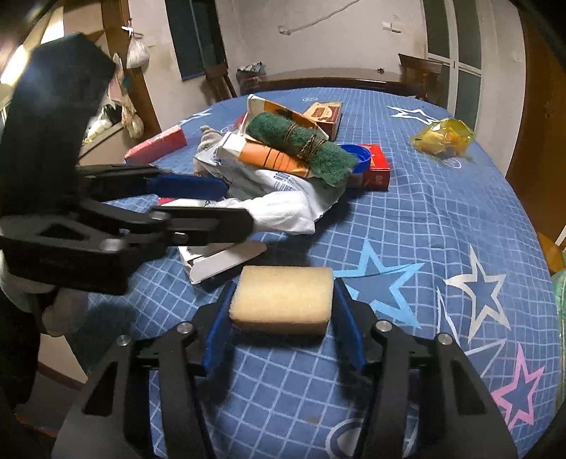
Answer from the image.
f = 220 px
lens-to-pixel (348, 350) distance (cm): 8.0
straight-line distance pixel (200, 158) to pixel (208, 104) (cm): 189.9
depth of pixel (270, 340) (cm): 11.3
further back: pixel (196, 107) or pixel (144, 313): pixel (196, 107)
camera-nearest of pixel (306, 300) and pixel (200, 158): pixel (306, 300)
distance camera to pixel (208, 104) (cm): 160.4
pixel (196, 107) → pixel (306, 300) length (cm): 191.8
